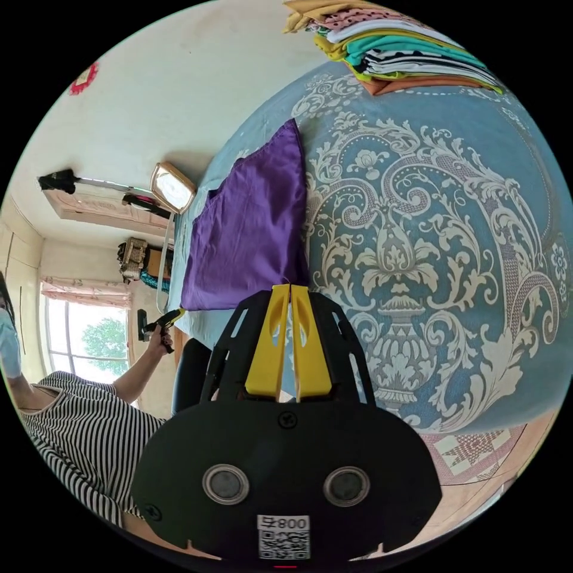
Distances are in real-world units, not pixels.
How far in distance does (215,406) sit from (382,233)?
0.185 meters

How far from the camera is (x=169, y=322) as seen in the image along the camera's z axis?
1.522 feet

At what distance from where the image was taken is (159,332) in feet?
1.424

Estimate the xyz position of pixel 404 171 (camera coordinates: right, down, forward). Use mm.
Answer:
(126, -128, 128)

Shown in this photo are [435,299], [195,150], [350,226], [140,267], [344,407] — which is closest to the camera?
[344,407]

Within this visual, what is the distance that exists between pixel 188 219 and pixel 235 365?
3.455 feet

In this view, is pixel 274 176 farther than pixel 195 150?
No

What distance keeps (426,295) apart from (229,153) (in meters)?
0.778

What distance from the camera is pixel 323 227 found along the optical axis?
200 millimetres

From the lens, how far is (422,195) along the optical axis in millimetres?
118

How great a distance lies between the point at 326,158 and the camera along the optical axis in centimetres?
20.1

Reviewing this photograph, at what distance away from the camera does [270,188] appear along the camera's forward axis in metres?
0.264

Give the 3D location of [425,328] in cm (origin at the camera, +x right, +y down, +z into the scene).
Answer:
(11.6, 3.3, 11.2)

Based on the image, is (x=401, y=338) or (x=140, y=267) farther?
(x=140, y=267)

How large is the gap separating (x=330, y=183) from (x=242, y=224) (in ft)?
0.641

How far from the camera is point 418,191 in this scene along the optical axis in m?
0.121

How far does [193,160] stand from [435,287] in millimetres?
1139

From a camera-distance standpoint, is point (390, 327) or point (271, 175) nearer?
point (390, 327)

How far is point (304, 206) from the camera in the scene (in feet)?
0.731

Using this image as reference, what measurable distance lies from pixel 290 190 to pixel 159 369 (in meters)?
3.418

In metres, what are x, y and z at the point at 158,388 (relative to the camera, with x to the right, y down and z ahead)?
(-2.337, 1.760, 2.130)

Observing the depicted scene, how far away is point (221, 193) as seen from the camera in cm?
43.2

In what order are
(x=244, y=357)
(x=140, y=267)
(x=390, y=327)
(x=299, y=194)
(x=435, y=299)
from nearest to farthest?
1. (x=244, y=357)
2. (x=435, y=299)
3. (x=390, y=327)
4. (x=299, y=194)
5. (x=140, y=267)
